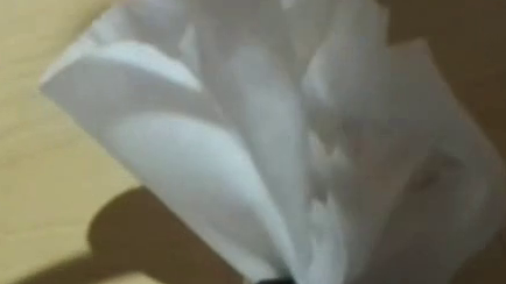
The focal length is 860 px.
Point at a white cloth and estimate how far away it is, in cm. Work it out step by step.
Pixel: (265, 121)
Endpoints: (198, 235), (388, 30)
Size in pixels = sqrt((388 - 198)**2 + (235 - 30)**2) = 280 px
True size ~ 5.3 cm
Distance = focal length * true size / size in pixels = 860 * 5.3 / 280 = 16.3 cm
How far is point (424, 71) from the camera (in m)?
0.162
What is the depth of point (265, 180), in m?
0.152
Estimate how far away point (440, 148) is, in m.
0.156
